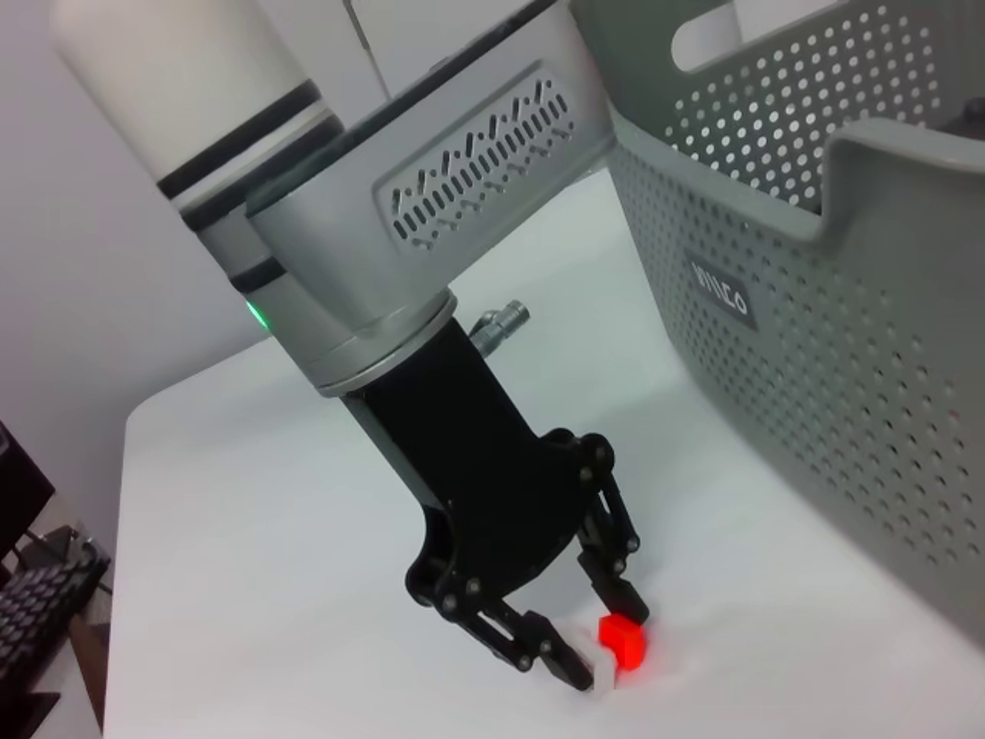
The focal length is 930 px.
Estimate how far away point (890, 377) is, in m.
0.27
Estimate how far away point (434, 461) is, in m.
0.30
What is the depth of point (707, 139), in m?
0.52
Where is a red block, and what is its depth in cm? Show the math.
Pixel: (621, 635)
Edges: (606, 616), (642, 660)
Size in the image = sqrt((642 - 606)^2 + (660 - 616)^2) = 57 px
Physical size ≈ 2.1 cm
Depth = focal length * physical size / size in the image = 930 * 2.1 / 57 = 34.3 cm
